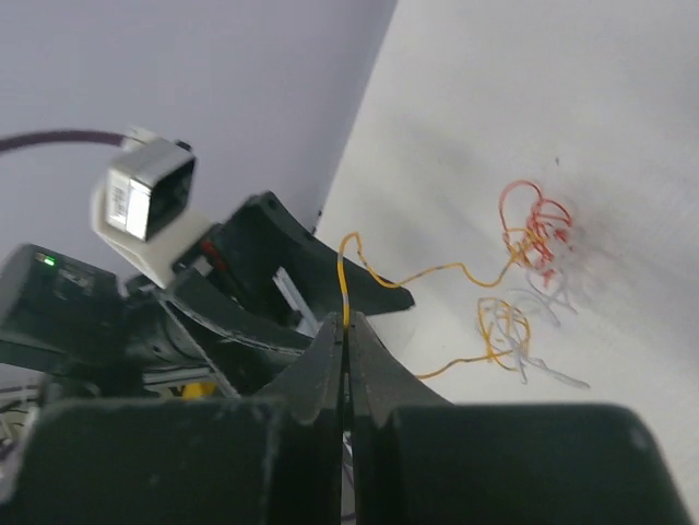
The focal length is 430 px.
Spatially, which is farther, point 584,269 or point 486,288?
point 486,288

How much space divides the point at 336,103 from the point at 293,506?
2.126ft

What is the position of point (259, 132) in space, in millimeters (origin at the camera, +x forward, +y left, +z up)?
(603, 130, 192)

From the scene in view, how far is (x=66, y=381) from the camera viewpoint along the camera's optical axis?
0.887ft

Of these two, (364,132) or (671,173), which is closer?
(671,173)

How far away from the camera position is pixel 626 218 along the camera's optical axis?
29.6cm

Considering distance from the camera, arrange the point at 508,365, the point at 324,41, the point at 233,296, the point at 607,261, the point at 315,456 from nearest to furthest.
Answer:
the point at 315,456 < the point at 233,296 < the point at 607,261 < the point at 508,365 < the point at 324,41

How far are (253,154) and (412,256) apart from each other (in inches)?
11.65

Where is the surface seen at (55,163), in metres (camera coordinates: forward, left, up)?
(0.503, 0.353, 0.125)

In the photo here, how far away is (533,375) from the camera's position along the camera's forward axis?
0.353 metres

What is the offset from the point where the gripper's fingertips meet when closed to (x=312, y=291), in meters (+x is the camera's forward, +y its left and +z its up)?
(0.130, 0.023, 0.003)

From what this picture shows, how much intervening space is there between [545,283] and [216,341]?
0.262 metres

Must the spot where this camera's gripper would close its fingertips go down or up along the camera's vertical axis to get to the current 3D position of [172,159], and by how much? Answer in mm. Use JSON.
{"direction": "up", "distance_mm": 73}

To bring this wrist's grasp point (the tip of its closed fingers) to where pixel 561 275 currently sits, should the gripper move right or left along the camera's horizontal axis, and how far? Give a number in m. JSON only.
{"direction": "right", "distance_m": 0.168}

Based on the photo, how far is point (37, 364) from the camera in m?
0.246

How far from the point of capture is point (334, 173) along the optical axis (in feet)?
2.095

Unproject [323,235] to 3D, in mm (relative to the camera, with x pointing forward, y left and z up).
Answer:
(634, 40, 49)

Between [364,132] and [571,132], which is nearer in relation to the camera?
[571,132]

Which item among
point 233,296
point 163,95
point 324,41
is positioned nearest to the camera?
point 233,296

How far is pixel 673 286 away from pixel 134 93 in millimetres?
561

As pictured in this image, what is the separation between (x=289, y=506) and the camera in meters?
0.041

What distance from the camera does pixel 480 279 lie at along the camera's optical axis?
39.8 centimetres

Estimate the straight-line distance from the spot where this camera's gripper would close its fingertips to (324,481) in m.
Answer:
0.094

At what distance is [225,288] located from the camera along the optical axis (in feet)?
0.790

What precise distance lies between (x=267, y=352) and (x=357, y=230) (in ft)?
1.151

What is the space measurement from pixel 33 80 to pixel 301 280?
40.6 cm

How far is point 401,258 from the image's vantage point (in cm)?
49.0
